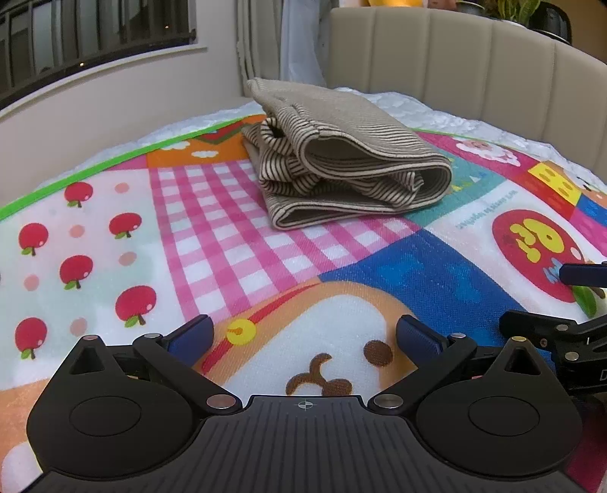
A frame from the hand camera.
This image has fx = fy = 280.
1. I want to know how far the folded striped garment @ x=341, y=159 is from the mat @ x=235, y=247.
That's roughly 10.3 cm.
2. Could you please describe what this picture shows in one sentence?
A black robotic gripper is in front of a bed covered with a colorful cartoon-patterned blanket, on which a striped piece of cloth lies, with a padded headboard and a barred window behind.
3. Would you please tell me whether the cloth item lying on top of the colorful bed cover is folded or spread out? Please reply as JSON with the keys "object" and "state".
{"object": "cloth item", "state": "folded"}
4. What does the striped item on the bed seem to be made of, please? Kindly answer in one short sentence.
It seems to be made of soft woven or knitted fabric.
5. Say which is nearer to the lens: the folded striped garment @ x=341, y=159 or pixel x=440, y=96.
The closer one is the folded striped garment @ x=341, y=159.
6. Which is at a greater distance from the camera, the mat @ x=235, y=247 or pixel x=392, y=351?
I'd go with the mat @ x=235, y=247.
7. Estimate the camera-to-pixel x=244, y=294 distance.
18.1 cm, roughly.
